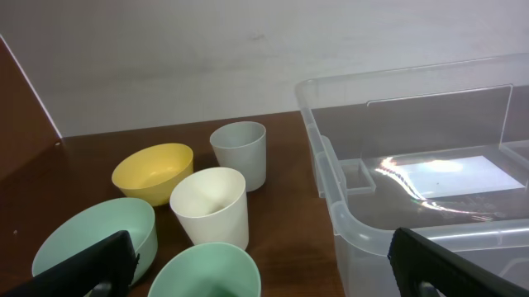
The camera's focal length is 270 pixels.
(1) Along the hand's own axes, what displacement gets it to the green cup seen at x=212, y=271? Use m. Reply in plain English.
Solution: Estimate: 0.042 meters to the left, 0.110 meters down and 0.079 meters forward.
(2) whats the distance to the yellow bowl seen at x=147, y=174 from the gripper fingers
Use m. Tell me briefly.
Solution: 0.400 meters from the fingertips.
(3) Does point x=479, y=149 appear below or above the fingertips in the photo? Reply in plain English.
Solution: In the photo, point x=479, y=149 is above the fingertips.
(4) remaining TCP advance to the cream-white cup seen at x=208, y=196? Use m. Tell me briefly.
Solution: Looks like 0.183 meters.
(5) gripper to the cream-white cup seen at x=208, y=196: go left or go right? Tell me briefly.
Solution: Looks like left.
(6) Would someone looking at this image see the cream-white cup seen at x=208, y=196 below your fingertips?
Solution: No.
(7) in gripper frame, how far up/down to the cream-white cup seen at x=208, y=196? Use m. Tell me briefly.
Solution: Go 0.113 meters down.
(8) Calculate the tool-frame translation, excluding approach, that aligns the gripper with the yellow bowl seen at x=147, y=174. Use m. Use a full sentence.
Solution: It's 0.196 meters to the left and 0.161 meters down in the gripper's frame.
